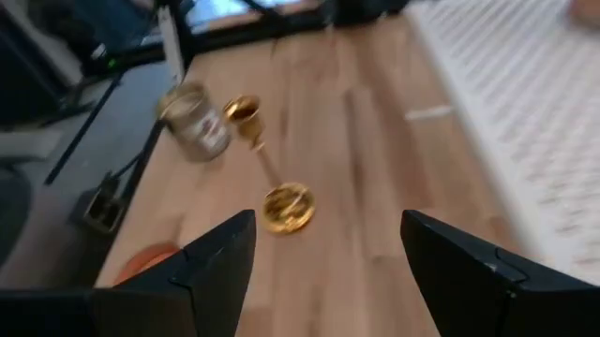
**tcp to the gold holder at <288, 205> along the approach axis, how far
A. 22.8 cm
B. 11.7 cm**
A

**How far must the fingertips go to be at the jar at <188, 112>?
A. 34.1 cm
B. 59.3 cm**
A

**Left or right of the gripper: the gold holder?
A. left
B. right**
A

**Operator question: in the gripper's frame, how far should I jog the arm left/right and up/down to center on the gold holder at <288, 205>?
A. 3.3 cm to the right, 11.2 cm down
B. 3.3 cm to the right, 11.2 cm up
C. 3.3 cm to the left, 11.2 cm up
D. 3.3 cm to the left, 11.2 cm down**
D

